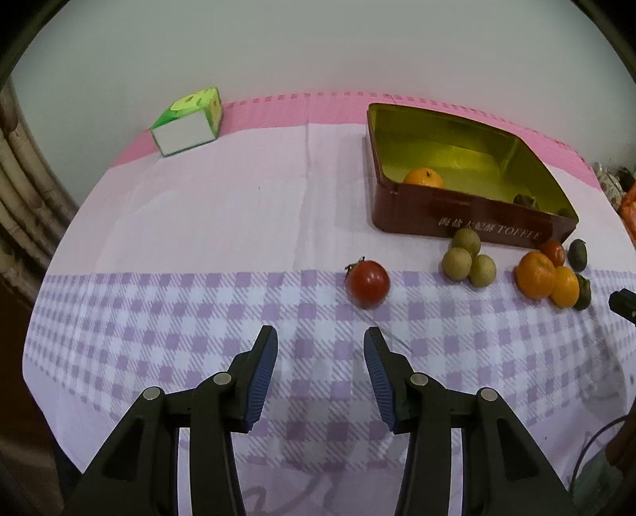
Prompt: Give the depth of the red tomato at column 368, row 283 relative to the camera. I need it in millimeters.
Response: 151 mm, roughly.

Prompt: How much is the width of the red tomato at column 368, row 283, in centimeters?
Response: Maybe 3.0 cm.

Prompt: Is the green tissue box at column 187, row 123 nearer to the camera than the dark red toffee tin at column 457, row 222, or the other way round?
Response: I'd say the dark red toffee tin.

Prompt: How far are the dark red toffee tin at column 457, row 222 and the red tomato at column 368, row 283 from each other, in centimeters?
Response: They're about 9.9 cm apart.

